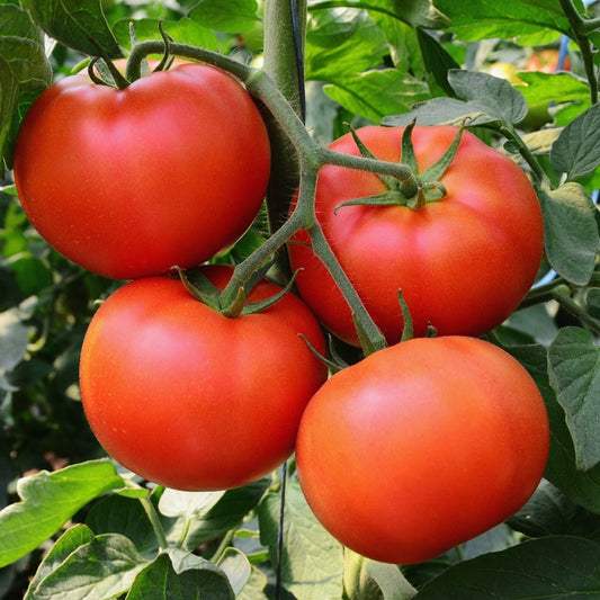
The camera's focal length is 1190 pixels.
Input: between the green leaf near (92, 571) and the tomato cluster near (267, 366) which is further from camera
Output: The green leaf is further.
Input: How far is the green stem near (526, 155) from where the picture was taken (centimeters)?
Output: 42.0 centimeters.
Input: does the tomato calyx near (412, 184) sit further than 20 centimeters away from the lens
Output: yep
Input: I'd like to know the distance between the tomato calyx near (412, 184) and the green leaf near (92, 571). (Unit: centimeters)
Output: Looks like 18.6 centimeters.
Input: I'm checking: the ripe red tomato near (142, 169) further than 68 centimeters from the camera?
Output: nope
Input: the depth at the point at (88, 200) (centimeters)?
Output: Roughly 36.1 centimeters.
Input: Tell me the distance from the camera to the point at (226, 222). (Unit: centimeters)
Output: Depth: 37.7 centimeters.
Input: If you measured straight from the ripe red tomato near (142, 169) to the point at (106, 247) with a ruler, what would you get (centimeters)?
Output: Roughly 2.9 centimeters.
